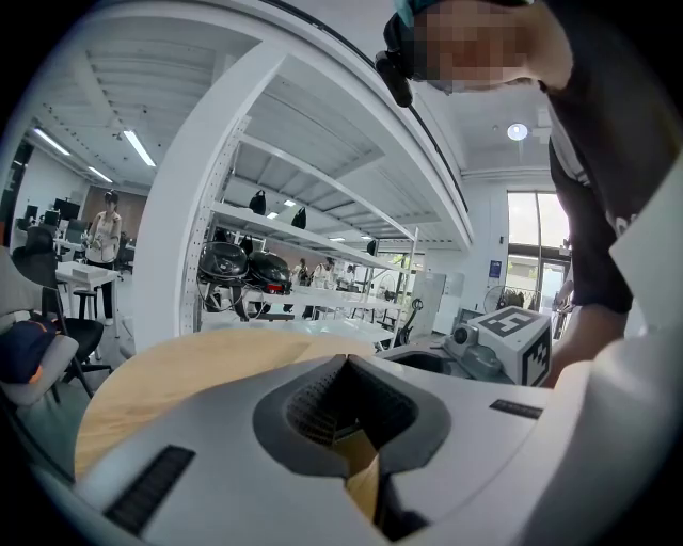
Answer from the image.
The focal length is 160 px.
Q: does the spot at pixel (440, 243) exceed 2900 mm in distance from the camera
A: yep
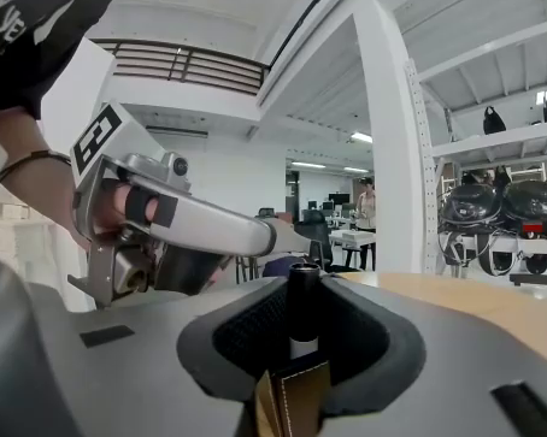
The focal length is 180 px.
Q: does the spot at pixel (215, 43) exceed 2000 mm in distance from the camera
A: yep
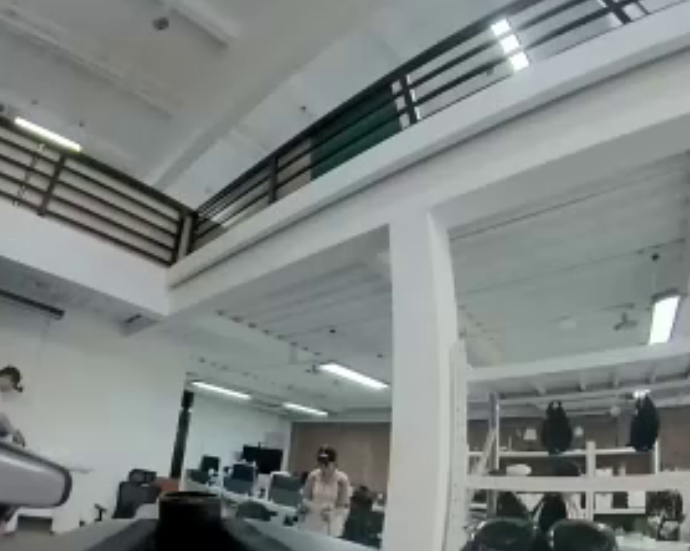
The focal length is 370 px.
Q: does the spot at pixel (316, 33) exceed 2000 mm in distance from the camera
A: yep
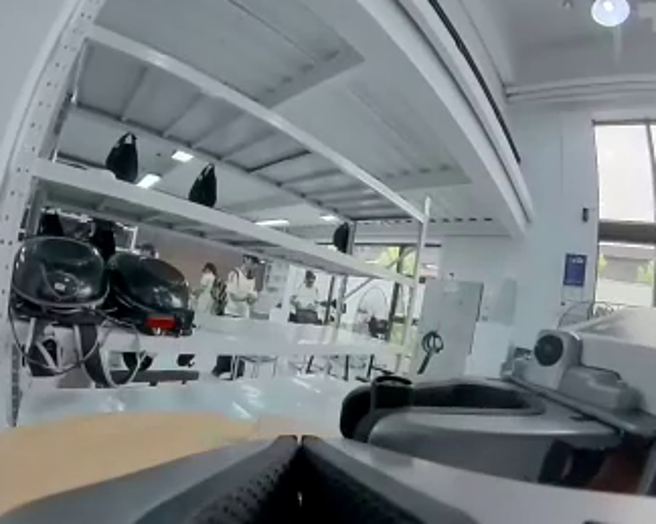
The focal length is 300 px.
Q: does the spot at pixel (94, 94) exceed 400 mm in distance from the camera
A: yep
